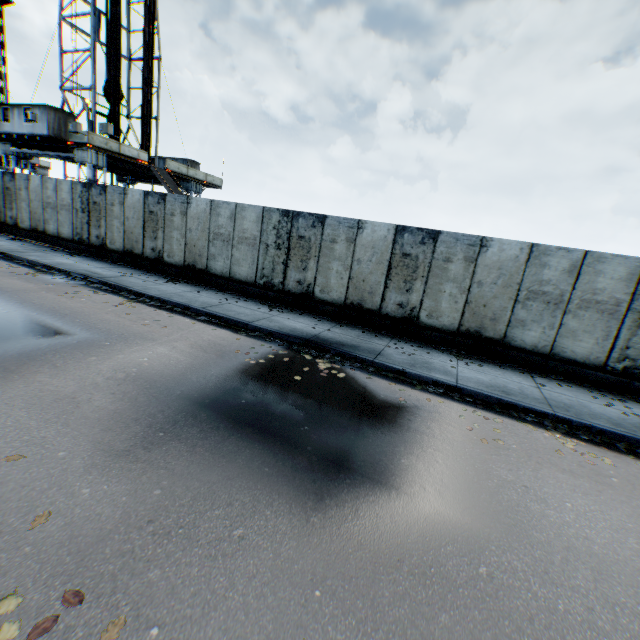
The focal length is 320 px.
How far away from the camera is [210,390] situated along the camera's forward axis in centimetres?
552

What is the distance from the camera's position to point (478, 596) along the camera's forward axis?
2822 millimetres

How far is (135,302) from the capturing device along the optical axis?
997 centimetres

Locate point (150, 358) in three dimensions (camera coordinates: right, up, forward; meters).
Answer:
(-3.36, -0.76, 6.34)

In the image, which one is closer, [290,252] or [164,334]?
[164,334]

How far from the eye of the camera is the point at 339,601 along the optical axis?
260cm

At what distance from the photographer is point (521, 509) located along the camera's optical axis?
13.0 feet

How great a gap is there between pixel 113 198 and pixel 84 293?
6.90 metres

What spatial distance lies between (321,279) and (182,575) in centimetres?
935

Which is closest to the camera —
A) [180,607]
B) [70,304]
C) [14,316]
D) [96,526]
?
[180,607]

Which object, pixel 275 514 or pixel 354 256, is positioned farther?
pixel 354 256

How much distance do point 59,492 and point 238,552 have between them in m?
1.89

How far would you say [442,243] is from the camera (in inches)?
373

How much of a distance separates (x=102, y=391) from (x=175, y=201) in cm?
1053

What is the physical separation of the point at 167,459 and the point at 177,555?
1.26 metres

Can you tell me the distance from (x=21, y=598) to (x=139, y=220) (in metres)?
14.7

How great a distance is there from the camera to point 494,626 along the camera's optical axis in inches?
103

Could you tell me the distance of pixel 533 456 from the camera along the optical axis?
16.9 ft

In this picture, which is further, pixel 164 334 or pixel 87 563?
pixel 164 334

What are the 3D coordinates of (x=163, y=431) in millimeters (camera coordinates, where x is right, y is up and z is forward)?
(-2092, -1490, 4277)

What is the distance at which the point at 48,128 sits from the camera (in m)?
21.0

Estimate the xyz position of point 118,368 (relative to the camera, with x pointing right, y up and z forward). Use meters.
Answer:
(-3.61, -0.87, 5.74)

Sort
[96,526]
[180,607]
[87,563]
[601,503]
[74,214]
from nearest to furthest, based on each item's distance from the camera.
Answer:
[180,607] → [87,563] → [96,526] → [601,503] → [74,214]
